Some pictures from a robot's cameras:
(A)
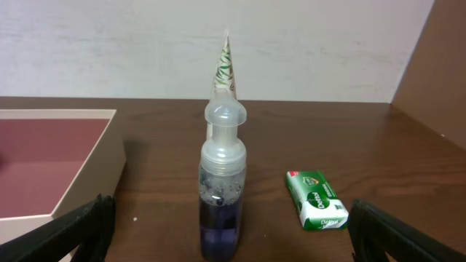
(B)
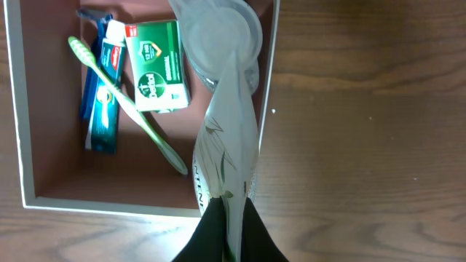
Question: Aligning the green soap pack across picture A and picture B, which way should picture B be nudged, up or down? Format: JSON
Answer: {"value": "down"}

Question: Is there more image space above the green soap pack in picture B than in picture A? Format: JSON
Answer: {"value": "no"}

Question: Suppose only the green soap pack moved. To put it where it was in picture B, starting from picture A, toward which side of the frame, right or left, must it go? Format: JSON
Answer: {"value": "left"}

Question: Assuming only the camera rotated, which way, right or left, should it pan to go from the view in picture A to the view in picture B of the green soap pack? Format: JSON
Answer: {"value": "right"}

